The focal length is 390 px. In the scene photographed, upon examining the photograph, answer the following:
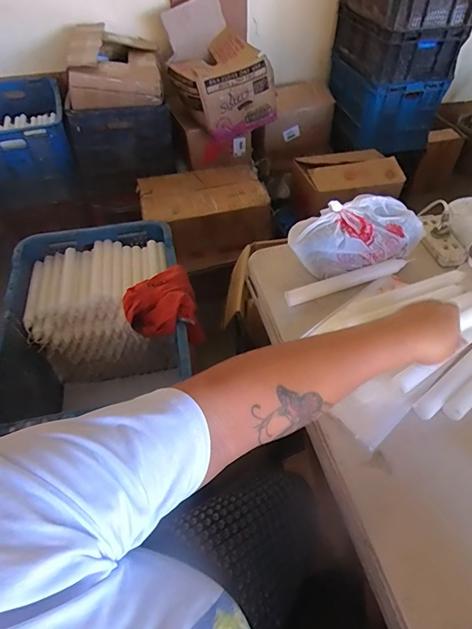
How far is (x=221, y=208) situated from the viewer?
135.6 cm

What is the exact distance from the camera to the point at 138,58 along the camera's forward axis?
5.401 feet

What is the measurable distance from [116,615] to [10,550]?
7.8 centimetres

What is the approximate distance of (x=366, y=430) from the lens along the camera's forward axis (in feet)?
1.465

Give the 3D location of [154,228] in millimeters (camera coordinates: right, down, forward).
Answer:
(-203, -215, 980)

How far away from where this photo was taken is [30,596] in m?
0.192

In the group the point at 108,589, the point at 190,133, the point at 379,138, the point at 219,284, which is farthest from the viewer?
the point at 379,138

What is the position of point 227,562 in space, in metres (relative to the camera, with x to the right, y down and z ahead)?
(-0.011, 0.316, 0.501)

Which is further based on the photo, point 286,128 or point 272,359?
point 286,128

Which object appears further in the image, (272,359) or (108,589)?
(272,359)

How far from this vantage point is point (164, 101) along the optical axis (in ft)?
5.048

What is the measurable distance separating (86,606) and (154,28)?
6.876 feet

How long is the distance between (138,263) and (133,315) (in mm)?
213

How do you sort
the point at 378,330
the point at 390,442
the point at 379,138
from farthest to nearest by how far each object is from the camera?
the point at 379,138
the point at 390,442
the point at 378,330

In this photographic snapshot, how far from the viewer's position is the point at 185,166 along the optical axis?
1704mm

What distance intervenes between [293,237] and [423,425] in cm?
31.4

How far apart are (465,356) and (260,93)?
134.7cm

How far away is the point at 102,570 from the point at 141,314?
2.024 feet

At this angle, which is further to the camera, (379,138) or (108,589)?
(379,138)

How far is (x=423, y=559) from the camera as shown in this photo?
374 mm

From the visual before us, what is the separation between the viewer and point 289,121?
193.5 cm

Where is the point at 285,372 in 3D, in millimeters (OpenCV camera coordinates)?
(46, 54, 365)

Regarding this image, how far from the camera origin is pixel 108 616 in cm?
21.9
